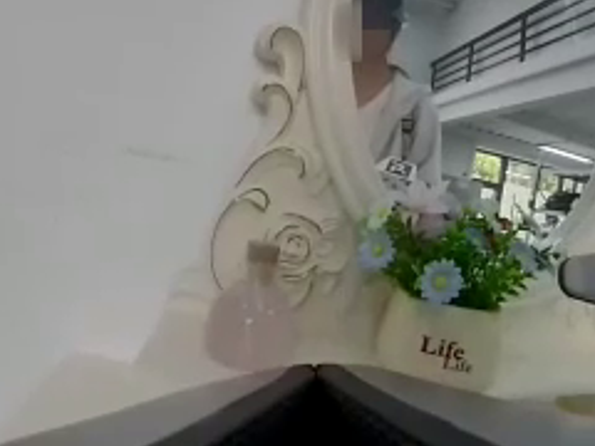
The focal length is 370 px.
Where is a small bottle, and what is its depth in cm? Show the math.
Location: (254, 318)
Edge pixels: (211, 306), (288, 306)
Span in pixels = 288 − 211 = 77 px
True span ≈ 8.0 cm
Depth = focal length × true span ÷ span in pixels = 370 × 8.0 ÷ 77 = 38.4 cm
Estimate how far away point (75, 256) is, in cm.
36.6
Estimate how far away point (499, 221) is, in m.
0.317
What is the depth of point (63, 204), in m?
0.364
